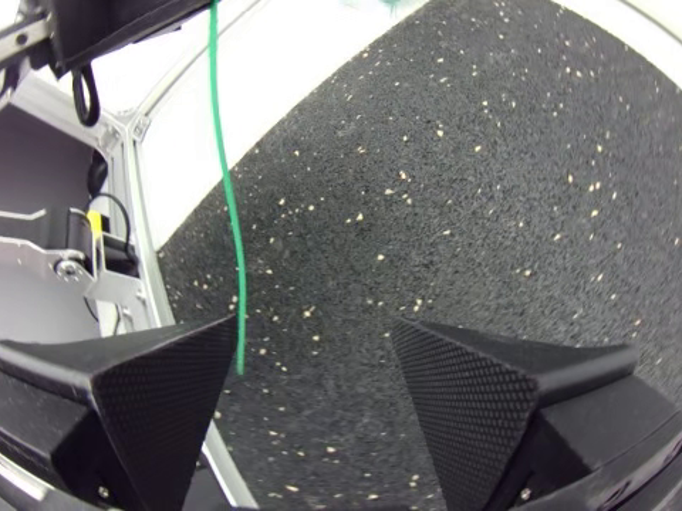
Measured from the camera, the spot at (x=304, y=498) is 22 cm away.
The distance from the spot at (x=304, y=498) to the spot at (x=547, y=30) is 50 cm.
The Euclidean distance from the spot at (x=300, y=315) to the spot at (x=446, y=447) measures 20 cm.
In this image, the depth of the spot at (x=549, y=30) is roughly 22 cm.
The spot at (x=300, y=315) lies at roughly 27 cm from the camera.
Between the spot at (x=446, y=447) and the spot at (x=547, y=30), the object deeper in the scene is the spot at (x=547, y=30).
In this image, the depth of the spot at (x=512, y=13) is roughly 24 cm.
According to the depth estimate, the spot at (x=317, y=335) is 26 cm from the camera.
